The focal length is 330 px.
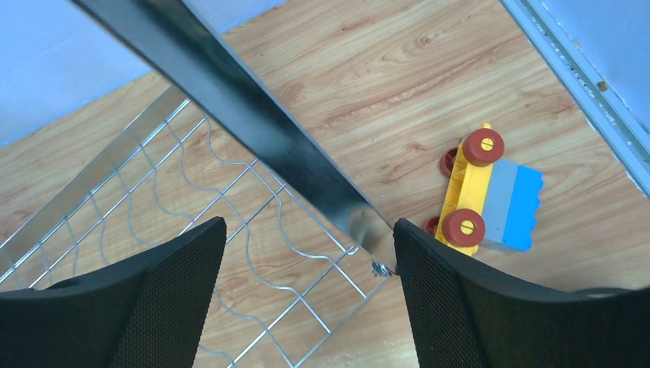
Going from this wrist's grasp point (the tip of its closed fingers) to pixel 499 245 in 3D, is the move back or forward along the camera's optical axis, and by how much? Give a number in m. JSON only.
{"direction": "forward", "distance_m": 0.100}

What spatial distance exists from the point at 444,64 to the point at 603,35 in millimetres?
140

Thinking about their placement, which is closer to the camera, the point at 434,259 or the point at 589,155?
the point at 434,259

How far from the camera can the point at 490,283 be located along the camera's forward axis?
0.248 ft

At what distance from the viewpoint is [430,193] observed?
0.30 m

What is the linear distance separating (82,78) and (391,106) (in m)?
0.42

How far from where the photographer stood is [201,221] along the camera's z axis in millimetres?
363

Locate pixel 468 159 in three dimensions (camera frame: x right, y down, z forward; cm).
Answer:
(11.1, -1.7, 24.9)

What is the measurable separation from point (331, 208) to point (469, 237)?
0.422 feet

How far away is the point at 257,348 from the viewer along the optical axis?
302 mm

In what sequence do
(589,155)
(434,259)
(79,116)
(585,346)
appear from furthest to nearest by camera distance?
(79,116), (589,155), (434,259), (585,346)

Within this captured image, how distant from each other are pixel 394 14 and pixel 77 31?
37.8cm

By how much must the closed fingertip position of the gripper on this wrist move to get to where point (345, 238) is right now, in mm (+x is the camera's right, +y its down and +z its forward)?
(28, 34, 162)

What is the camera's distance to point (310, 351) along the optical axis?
0.946ft

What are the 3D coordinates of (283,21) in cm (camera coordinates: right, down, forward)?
(-4.9, -20.6, 42.0)

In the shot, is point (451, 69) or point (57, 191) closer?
point (451, 69)

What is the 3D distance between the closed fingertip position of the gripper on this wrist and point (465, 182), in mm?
152

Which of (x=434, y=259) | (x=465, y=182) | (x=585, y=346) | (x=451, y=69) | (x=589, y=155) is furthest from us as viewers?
(x=451, y=69)

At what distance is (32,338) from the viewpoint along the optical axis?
5.3 centimetres

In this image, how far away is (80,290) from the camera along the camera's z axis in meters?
0.07

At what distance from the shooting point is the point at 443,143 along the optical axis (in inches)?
12.29

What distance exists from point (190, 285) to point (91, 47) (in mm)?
441

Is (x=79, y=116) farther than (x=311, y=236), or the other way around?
(x=79, y=116)

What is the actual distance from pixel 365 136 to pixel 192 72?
0.26 metres

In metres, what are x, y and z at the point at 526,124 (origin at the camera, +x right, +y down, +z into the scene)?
(0.185, -0.052, 0.295)

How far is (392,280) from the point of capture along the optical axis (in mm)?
287

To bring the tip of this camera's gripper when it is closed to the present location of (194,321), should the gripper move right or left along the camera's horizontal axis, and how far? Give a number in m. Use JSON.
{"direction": "left", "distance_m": 0.039}
